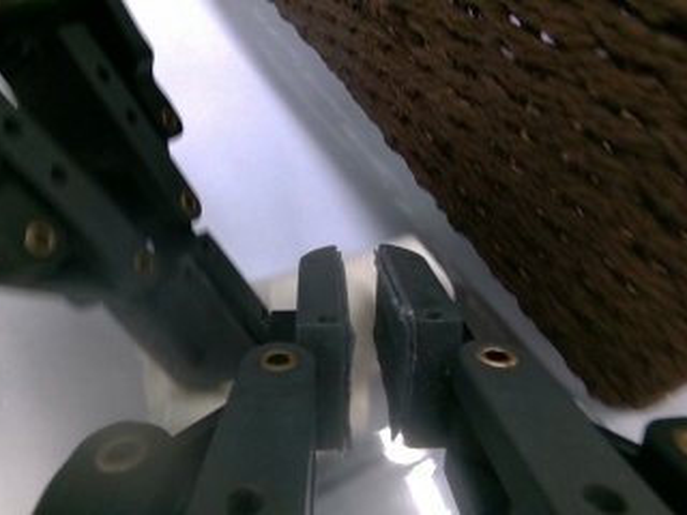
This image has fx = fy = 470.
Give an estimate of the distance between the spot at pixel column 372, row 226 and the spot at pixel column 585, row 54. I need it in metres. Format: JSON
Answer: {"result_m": 0.10}
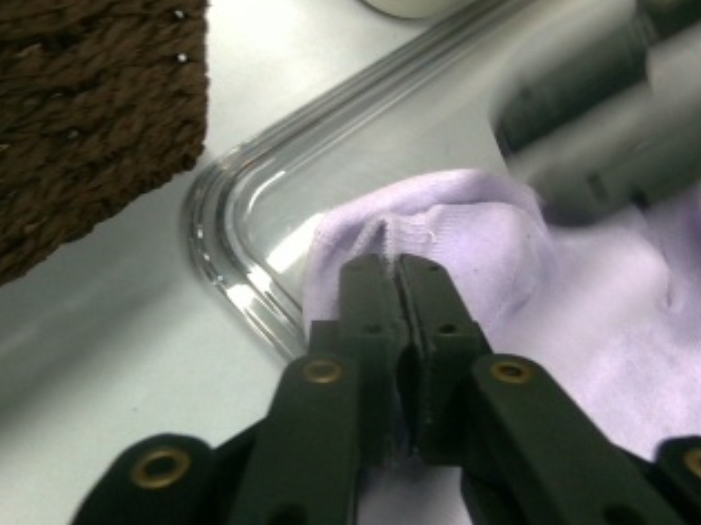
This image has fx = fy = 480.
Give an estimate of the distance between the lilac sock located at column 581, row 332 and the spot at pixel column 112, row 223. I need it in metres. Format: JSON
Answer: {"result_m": 0.12}
